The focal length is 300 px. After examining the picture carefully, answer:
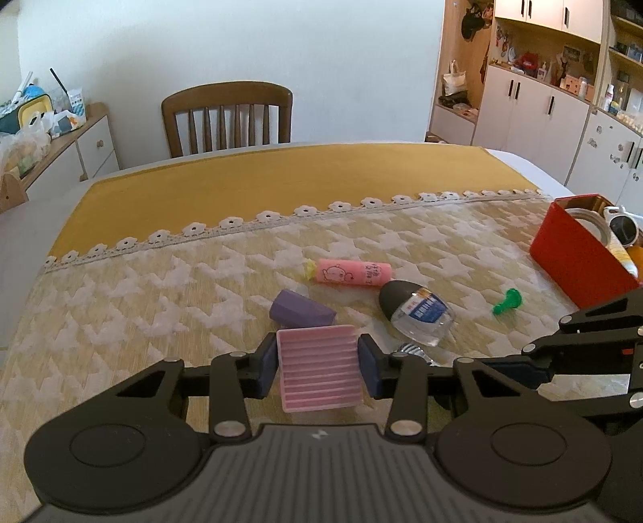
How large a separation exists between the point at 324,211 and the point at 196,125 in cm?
86.8

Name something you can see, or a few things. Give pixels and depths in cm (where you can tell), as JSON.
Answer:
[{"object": "black cap", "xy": [399, 298], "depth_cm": 19.0}, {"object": "red box", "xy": [579, 258]}, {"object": "pink tube", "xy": [354, 274], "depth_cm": 20.6}, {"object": "pink ribbed tray", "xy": [320, 368], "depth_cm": 14.2}, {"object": "yellow tablecloth", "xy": [281, 181], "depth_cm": 32.8}, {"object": "wooden chair", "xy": [228, 95], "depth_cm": 81.3}]

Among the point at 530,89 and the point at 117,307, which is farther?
the point at 530,89

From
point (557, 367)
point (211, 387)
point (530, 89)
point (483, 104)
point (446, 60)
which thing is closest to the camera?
point (211, 387)

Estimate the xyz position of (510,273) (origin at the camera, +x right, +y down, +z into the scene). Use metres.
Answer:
(0.174, 0.004, 0.235)

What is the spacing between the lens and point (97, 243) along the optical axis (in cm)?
24.1

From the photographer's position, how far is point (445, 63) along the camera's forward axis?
7.364ft

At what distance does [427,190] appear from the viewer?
1.096ft

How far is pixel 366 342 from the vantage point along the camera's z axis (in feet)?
0.443

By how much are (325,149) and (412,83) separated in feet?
3.123

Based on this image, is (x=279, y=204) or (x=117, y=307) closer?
(x=117, y=307)

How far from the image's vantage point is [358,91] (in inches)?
39.71

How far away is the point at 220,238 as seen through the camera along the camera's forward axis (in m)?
0.250

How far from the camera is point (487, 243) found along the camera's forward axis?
0.265 metres

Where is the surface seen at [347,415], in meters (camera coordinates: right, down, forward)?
(0.015, 0.077, 0.146)

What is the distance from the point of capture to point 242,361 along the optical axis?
0.108 metres

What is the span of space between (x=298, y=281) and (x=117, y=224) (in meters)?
0.211

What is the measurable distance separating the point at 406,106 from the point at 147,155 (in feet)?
3.449
